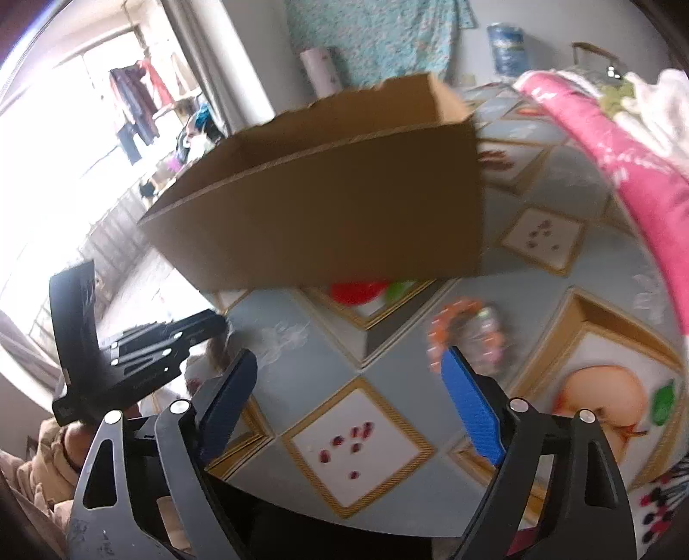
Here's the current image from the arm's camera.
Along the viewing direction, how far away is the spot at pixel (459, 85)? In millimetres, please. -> around 1456 mm
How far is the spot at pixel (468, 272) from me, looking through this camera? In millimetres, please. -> around 213 mm
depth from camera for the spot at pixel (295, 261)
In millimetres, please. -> around 240 mm
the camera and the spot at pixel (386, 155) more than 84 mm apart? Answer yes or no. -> yes
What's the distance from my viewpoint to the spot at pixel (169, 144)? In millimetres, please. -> around 1778 mm
